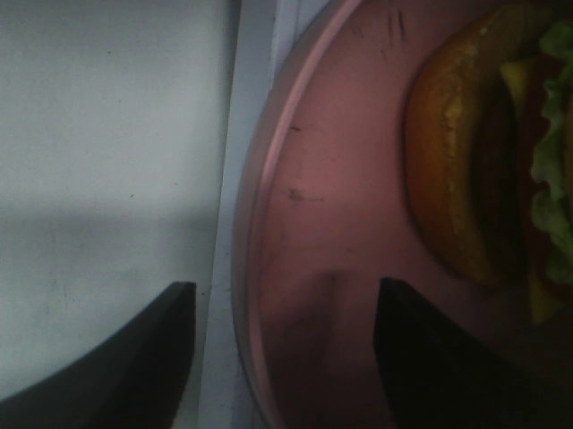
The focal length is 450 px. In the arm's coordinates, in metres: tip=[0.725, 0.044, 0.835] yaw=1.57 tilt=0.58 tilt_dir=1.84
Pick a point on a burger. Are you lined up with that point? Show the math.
Burger: at (488, 122)
Going straight down, the gripper lands at: (176, 233)
Gap right in the image: about 0.085 m
Gap up in the image: about 0.049 m
Image right, in the arm's axes = (cos(yaw), sin(yaw)) = (cos(1.57), sin(1.57)) = (0.001, 1.000)
Image up, in the arm's axes = (-sin(yaw), cos(yaw)) = (-1.000, 0.001)
Move = gap right * image right + gap up * image up = 0.085 * (0.001, 1.000) + 0.049 * (-1.000, 0.001) = (-0.049, 0.085) m
New position = tip + move = (0.725, 0.044) + (-0.049, 0.085) = (0.676, 0.129) m
Distance to move = sqrt((-0.049)^2 + 0.085^2) = 0.098 m
Lined up (within 0.02 m)? 0.098 >= 0.02, so no
